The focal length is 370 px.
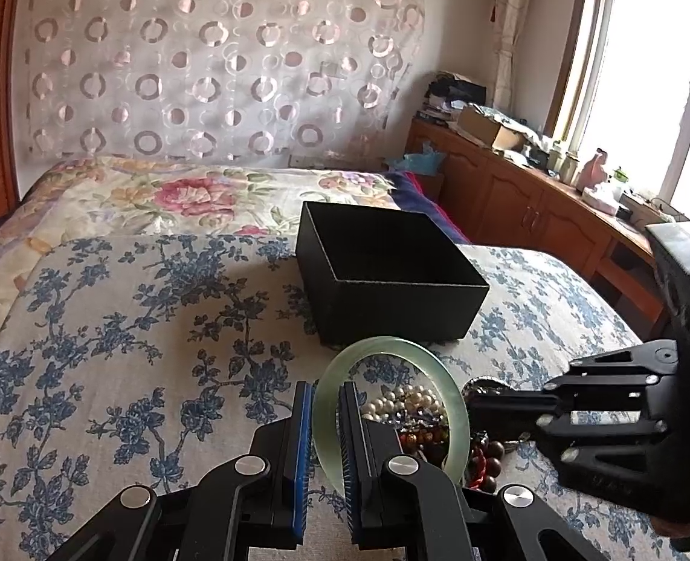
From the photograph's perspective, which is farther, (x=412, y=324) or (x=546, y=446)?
(x=412, y=324)

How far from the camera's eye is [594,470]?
0.11 meters

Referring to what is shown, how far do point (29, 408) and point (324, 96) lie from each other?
7.063 ft

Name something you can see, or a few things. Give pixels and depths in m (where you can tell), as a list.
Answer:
- pale green bangle (328,416)
- bedspread (115,324): 0.232 m

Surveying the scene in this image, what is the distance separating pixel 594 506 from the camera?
0.18 meters

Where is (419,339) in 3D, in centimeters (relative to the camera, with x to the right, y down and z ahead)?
(5.8, 4.6, 28.7)

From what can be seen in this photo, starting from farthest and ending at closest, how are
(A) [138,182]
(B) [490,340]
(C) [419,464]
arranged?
1. (A) [138,182]
2. (B) [490,340]
3. (C) [419,464]

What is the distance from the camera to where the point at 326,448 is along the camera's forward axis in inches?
4.48

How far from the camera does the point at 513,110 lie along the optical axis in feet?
6.44

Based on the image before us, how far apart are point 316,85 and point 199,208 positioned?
1.29 meters

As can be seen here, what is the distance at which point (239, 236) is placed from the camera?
0.37 m

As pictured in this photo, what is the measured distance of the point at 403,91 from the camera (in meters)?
2.11

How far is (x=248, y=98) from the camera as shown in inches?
72.58

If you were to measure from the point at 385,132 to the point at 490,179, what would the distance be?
0.82m

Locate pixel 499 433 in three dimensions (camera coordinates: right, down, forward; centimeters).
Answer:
(8.2, 7.8, 17.0)

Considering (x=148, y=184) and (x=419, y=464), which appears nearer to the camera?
(x=419, y=464)

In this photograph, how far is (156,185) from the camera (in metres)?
1.12

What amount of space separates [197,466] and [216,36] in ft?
6.78
